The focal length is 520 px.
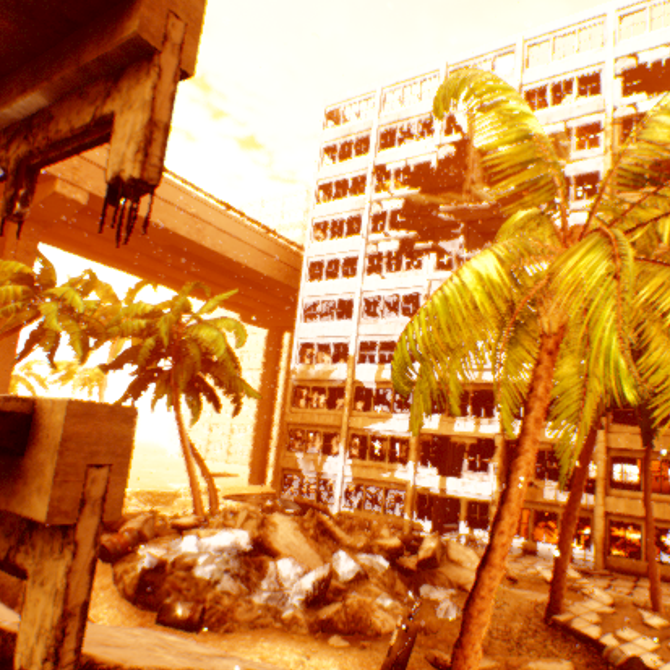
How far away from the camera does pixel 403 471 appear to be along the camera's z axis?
2997cm

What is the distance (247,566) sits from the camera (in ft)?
41.3

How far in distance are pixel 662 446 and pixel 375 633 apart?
700 inches

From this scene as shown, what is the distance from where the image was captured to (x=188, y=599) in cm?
1145

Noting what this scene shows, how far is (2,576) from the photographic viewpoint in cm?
942

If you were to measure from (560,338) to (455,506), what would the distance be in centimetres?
3066

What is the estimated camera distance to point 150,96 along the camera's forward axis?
3527mm

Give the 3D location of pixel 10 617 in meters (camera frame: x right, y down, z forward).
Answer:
(-4.89, 4.31, 7.98)

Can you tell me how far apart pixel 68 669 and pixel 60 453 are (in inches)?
47.6

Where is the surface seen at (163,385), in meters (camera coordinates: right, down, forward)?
(-9.61, 2.94, 29.94)

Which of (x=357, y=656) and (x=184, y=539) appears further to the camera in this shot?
(x=184, y=539)

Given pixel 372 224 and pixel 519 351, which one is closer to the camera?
pixel 519 351

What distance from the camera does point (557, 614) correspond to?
14.0 meters

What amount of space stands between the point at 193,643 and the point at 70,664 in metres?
3.96

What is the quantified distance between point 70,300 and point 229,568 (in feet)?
45.0

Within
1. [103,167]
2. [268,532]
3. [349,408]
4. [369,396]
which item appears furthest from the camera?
[369,396]

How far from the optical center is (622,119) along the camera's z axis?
27453 mm

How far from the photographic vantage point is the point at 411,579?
15116 mm

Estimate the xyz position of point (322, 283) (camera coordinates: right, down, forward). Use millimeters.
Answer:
(-767, -3548, 36958)

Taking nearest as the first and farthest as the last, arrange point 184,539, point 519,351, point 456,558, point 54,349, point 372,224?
point 519,351 → point 184,539 → point 456,558 → point 54,349 → point 372,224

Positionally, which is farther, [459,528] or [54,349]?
[459,528]

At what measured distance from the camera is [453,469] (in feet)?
111

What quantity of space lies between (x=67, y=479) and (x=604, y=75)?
111 ft
